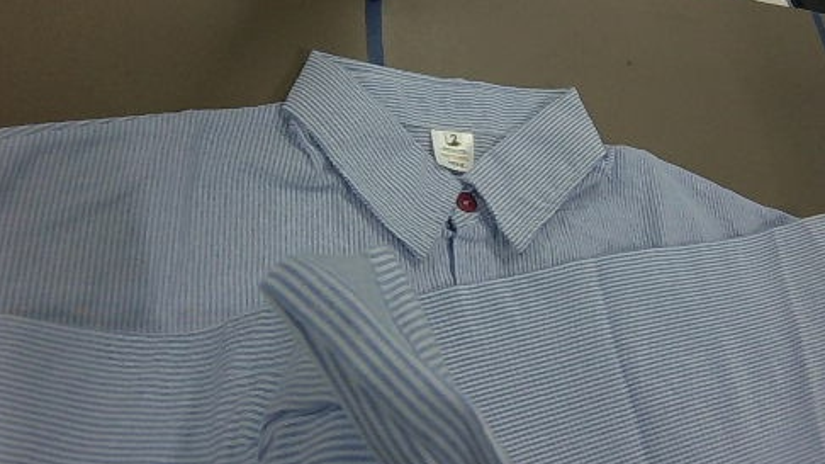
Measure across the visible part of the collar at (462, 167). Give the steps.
Actual span ≈ 15.1 cm
Edges: (317, 146), (578, 184)
Span in pixels = √((578 − 317)² + (184 − 146)²) = 264 px
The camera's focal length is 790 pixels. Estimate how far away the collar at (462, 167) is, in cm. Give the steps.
Distance = focal length × actual span ÷ span in pixels = 790 × 15.1 ÷ 264 = 45.2 cm
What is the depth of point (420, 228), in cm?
40.6
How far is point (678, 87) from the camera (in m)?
0.551
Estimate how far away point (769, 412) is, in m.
0.450
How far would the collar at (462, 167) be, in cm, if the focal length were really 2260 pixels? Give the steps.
Distance = focal length × actual span ÷ span in pixels = 2260 × 15.1 ÷ 264 = 129.3 cm
